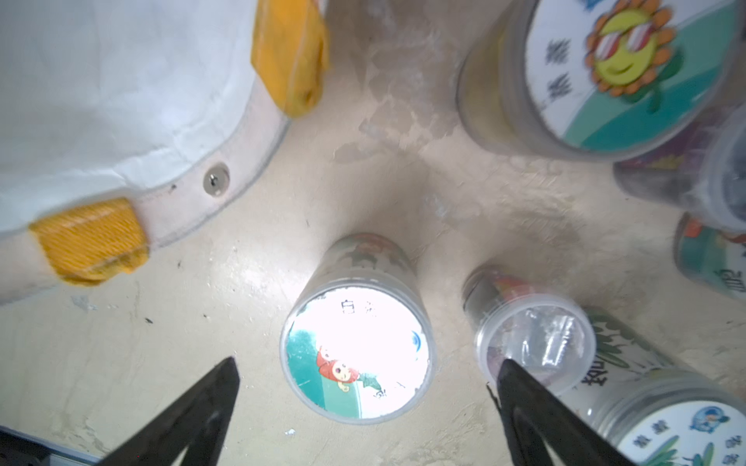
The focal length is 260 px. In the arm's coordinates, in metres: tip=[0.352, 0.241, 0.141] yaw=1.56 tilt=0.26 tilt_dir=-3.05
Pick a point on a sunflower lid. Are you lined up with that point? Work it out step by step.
Sunflower lid: at (628, 63)
Spot straight below the gripper: (372, 318)
Error right in the picture ≈ 0.098 m
Error up in the picture ≈ 0.108 m
Picture right, in the arm's axes = (cos(yaw), sin(yaw)) = (cos(1.56), sin(1.56)) = (0.011, 1.000)
Picture up, in the arm's axes = (-sin(yaw), cos(yaw)) = (-1.000, 0.011)
Move = error right · picture right + error up · picture up = 0.098 · (0.011, 1.000) + 0.108 · (-1.000, 0.011) = (-0.107, 0.099) m
New position = tip + move = (0.352, 0.241) + (-0.107, 0.099) = (0.245, 0.340) m
Length of the move = √((-0.107)² + 0.099²) = 0.146 m
Lined up (within 0.02 m)? 0.146 ≥ 0.02, so no
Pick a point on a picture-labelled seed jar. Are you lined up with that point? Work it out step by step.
Picture-labelled seed jar: at (356, 340)
Spot straight below the gripper: (372, 318)
Error right in the picture ≈ -0.009 m
Error up in the picture ≈ -0.011 m
Picture right, in the arm's axes = (cos(yaw), sin(yaw)) = (cos(1.56), sin(1.56)) = (0.011, 1.000)
Picture up, in the arm's axes = (-sin(yaw), cos(yaw)) = (-1.000, 0.011)
Move = error right · picture right + error up · picture up = -0.009 · (0.011, 1.000) + (-0.011) · (-1.000, 0.011) = (0.011, -0.009) m
New position = tip + move = (0.352, 0.241) + (0.011, -0.009) = (0.363, 0.232) m
Length of the move = √(0.011² + (-0.009)²) = 0.014 m
Lined up (within 0.02 m)? 0.014 < 0.02, so yes
